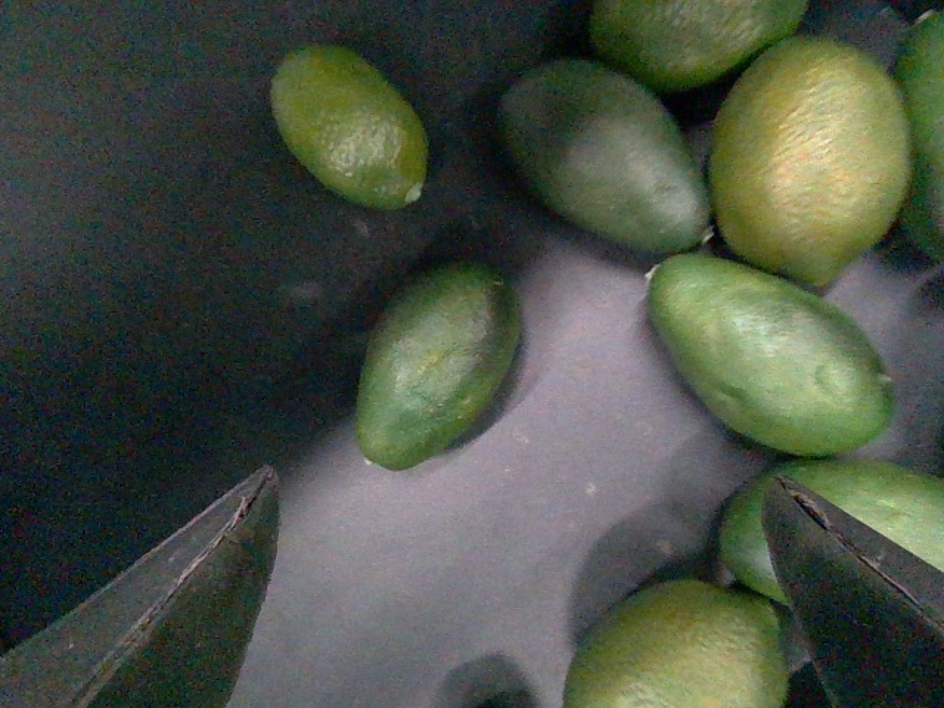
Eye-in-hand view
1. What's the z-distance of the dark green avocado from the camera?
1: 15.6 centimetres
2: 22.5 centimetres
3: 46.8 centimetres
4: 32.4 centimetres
2
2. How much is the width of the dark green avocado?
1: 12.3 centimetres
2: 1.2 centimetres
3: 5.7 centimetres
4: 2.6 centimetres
3
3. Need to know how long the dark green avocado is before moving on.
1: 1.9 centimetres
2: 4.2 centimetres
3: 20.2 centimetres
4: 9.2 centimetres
4
